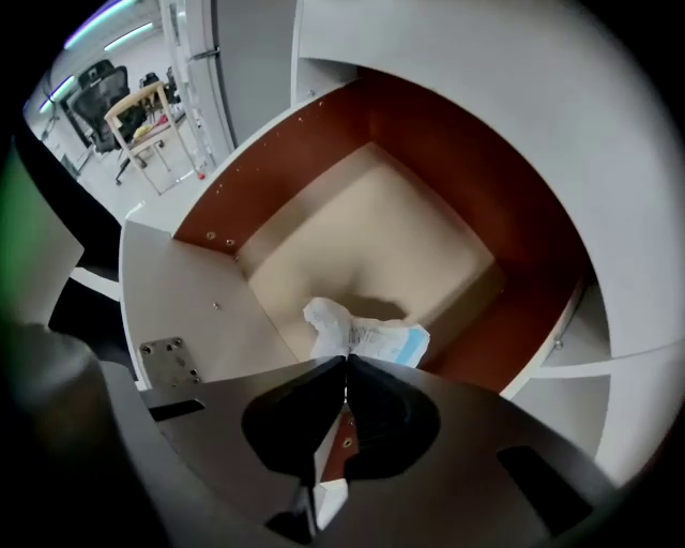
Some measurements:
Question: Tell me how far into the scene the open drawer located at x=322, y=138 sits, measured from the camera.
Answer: The depth is 7.7 inches.

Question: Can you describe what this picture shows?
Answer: A dark gripper holds a crumpled white plastic packet over an open drawer with reddish-brown sides and a beige bottom, with chairs in a bright room in the background.

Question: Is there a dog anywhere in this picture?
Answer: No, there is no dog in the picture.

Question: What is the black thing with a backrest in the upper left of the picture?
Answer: It is a black office chair.

